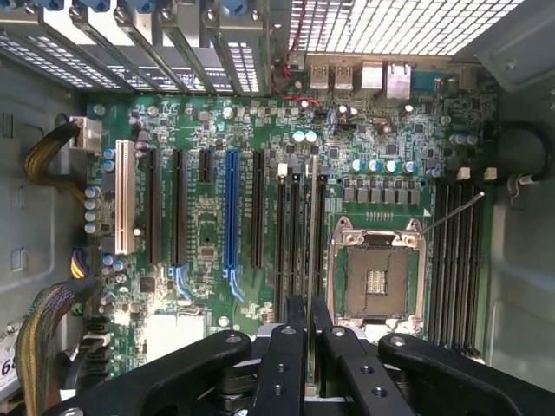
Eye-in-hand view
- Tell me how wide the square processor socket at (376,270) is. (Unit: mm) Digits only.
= 48
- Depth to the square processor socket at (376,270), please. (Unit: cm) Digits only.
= 26.9
